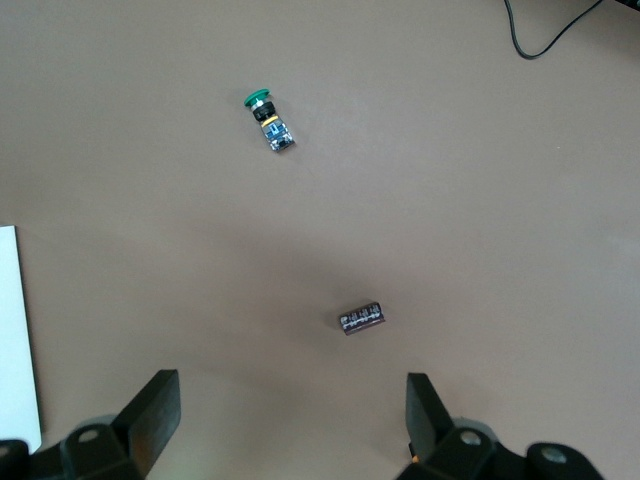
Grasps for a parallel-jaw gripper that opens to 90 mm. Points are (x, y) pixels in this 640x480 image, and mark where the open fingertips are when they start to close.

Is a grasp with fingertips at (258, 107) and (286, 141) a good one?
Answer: No

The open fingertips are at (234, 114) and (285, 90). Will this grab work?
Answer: Yes

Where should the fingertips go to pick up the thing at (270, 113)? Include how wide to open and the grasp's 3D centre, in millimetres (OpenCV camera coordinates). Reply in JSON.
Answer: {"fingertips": [[254, 130], [286, 113]], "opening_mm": 50, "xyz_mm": [-71, -164, 530]}

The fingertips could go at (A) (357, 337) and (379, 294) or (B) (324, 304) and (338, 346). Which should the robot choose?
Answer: A

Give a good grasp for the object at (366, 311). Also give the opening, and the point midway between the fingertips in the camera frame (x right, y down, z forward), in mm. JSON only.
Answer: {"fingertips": [[355, 302], [367, 330]], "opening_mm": 48, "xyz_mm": [58, 111, 572]}

